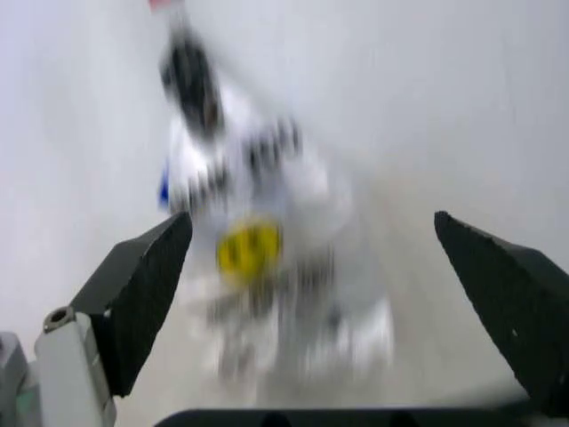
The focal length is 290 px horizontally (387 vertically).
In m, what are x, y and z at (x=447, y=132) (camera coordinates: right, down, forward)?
(0.226, -0.086, 0.392)

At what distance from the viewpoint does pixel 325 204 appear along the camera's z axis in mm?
389

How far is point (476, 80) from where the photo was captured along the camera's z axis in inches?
14.72

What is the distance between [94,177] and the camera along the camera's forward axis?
0.499 m

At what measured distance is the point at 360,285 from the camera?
0.396m

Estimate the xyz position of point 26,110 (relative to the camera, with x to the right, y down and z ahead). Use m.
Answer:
(-0.440, -0.136, 0.493)

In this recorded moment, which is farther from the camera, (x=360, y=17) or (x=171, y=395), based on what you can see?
(x=171, y=395)

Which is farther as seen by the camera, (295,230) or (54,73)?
(54,73)

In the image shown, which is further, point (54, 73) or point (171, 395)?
point (171, 395)

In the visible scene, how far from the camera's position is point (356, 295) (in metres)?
0.400

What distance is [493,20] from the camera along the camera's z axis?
1.173ft

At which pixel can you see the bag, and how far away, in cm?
(267, 258), 41.2 cm

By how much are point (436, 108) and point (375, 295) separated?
20.6 cm

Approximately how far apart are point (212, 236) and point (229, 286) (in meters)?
0.064

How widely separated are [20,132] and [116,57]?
0.729 ft

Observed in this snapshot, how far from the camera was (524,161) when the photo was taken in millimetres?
385

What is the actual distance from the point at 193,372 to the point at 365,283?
0.358 meters

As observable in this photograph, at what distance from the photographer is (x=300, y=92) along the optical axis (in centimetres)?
41.2
